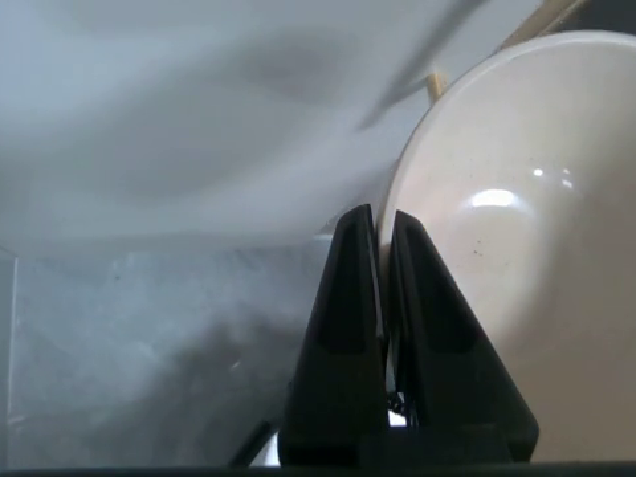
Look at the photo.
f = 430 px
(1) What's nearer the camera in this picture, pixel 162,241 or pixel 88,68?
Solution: Pixel 88,68.
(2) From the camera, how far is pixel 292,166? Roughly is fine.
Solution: 0.39 m.
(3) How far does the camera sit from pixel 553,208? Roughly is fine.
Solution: 0.17 m.
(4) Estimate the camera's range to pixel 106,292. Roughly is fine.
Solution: 0.72 m.
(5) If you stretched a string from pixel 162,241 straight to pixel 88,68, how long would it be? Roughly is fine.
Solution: 0.42 m.
